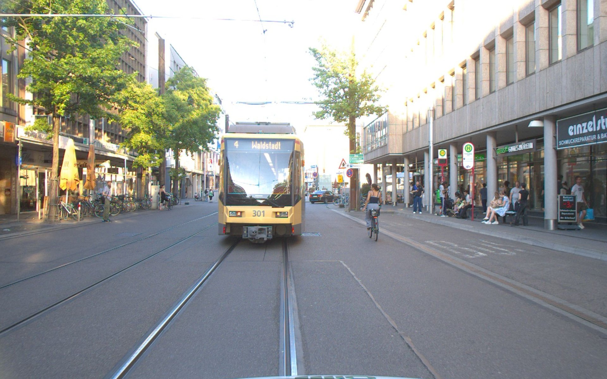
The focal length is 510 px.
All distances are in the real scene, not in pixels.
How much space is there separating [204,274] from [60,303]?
9.11ft

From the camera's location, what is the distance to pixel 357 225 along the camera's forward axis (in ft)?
74.0

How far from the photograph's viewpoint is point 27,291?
815 cm

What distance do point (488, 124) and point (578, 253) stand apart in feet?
36.0

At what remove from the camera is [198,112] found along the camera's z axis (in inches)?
1762

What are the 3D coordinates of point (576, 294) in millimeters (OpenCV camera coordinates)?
(4104, 1579, 7809)

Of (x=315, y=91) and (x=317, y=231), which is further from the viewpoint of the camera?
(x=315, y=91)

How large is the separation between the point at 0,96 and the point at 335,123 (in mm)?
20466

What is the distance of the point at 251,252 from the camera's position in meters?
12.7

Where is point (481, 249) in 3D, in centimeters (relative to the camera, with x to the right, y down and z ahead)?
(454, 157, 1337)

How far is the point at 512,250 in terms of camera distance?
13.0 m

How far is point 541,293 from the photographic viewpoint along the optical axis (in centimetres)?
805

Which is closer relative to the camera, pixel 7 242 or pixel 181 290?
pixel 181 290

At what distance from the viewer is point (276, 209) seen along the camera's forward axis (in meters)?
13.0

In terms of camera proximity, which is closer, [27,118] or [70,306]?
[70,306]

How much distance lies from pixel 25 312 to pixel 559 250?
11.8m

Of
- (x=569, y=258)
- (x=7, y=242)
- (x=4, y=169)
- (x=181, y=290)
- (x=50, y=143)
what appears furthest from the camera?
(x=4, y=169)

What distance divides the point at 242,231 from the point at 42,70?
1087 centimetres

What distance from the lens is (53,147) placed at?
24.7 m

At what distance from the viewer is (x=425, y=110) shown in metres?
33.1

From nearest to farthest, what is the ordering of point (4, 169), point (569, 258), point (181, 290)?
1. point (181, 290)
2. point (569, 258)
3. point (4, 169)

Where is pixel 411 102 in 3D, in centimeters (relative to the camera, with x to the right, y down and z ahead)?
(735, -575, 3653)

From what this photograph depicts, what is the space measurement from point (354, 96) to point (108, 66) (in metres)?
18.0
